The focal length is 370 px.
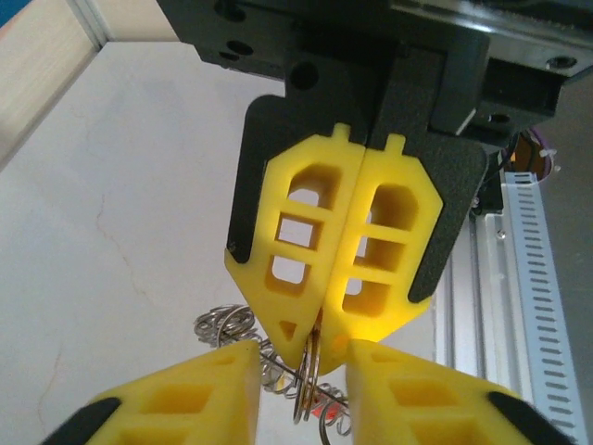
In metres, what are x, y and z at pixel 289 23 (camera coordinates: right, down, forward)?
(-0.002, -0.041, 0.075)

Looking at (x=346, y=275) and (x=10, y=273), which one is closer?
(x=346, y=275)

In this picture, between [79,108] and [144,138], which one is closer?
[144,138]

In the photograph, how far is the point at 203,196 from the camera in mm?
531

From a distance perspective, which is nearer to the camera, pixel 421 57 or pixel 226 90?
pixel 421 57

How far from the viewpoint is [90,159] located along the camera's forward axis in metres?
0.604

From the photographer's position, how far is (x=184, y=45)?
764 millimetres

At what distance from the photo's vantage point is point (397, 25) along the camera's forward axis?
0.072 meters

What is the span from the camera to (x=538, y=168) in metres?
0.483

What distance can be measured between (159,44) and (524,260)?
790 mm

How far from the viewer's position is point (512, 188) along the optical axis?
472 millimetres

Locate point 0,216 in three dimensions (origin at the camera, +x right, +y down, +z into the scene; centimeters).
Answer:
(-45.8, -0.8, 55.7)

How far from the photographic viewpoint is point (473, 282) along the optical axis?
1.348 ft

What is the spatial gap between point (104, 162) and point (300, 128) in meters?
0.613

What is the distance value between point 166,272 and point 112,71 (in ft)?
1.674

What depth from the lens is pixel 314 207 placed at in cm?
8.2

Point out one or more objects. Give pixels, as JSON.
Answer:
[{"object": "keyring", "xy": [311, 385]}]
